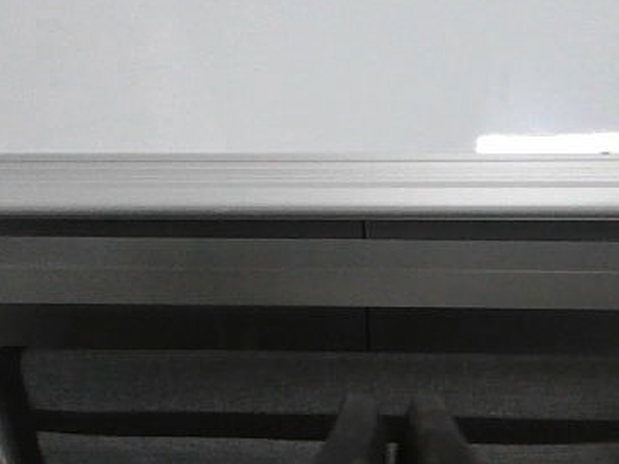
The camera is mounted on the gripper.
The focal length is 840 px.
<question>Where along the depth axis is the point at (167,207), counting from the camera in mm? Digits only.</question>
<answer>278</answer>
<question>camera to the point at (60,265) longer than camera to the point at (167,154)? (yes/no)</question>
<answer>yes</answer>
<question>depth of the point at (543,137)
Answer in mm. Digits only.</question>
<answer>260</answer>
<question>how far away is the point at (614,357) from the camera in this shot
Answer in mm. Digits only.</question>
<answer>345</answer>
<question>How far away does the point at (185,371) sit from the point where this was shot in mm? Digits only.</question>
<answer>376</answer>
